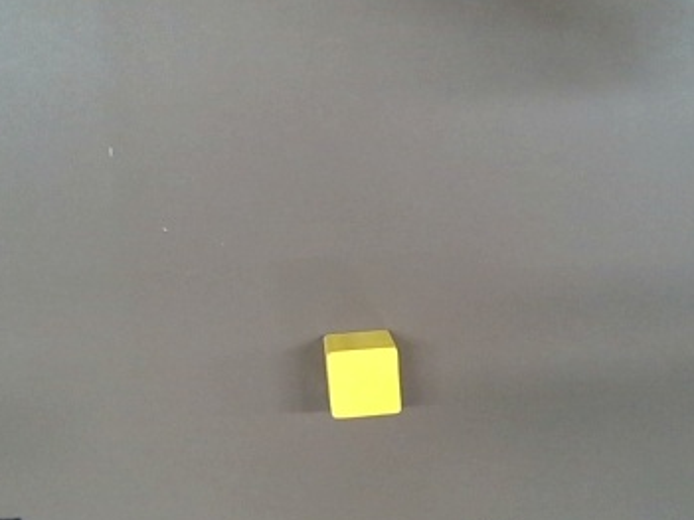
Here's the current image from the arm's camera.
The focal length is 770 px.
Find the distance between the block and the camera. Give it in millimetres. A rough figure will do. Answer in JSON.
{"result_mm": 537}
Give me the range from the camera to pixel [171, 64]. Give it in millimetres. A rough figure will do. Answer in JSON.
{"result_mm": 535}
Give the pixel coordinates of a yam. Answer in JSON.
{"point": null}
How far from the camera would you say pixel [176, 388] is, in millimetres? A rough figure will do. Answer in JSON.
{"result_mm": 579}
